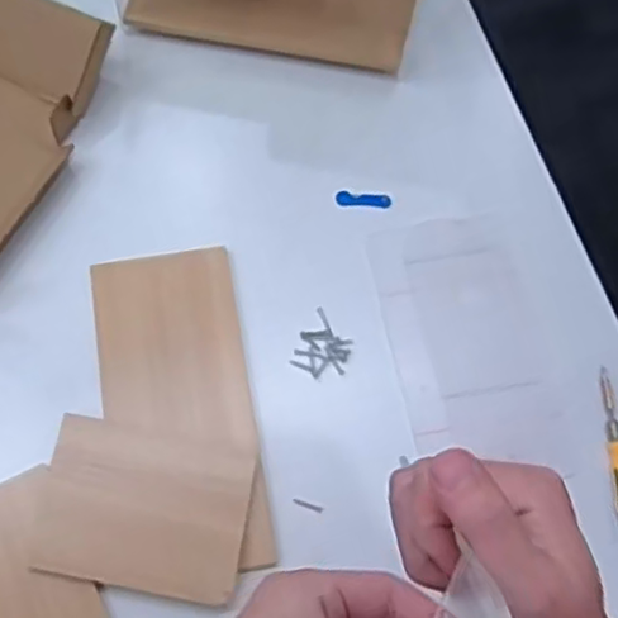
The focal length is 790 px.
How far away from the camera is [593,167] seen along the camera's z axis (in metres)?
1.859

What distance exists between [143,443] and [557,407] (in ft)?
1.366

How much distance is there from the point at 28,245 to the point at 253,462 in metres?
0.353

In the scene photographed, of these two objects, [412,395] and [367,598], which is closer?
[367,598]

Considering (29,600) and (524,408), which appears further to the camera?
(524,408)

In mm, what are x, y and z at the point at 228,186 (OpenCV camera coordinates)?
(-95, -139, 904)

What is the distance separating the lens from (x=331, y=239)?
88.7 cm

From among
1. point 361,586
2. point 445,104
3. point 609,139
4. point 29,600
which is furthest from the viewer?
point 609,139

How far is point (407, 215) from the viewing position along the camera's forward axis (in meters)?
0.899

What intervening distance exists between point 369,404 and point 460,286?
0.527 ft

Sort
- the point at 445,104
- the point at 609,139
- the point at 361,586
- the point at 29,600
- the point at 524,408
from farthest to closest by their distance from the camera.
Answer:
the point at 609,139
the point at 445,104
the point at 524,408
the point at 29,600
the point at 361,586

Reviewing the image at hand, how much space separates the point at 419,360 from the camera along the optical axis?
2.743 feet

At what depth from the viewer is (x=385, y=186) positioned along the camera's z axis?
0.911 metres

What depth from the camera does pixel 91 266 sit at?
0.850 meters

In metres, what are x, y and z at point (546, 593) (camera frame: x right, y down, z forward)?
(0.087, 0.107, 0.304)

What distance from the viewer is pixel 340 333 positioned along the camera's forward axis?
2.782ft

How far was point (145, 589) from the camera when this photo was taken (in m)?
0.728

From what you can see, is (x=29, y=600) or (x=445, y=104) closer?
(x=29, y=600)

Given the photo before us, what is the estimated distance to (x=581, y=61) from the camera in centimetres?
183.9

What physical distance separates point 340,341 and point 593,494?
287mm

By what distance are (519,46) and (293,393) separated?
141.3 centimetres

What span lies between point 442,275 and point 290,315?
16.8 cm

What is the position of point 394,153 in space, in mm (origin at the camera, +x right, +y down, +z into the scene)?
(94, -176, 924)
